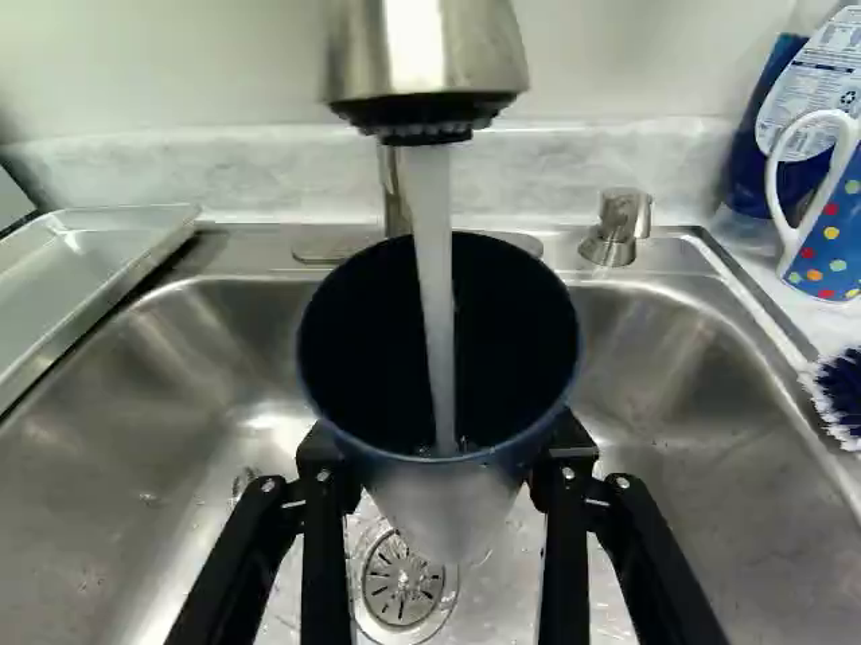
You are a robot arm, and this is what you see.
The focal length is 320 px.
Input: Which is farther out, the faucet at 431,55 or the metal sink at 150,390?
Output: the metal sink
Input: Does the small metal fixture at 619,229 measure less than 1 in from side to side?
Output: no
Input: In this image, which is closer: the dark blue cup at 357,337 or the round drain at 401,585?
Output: the dark blue cup
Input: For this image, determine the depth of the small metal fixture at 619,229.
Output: ~0.288 m
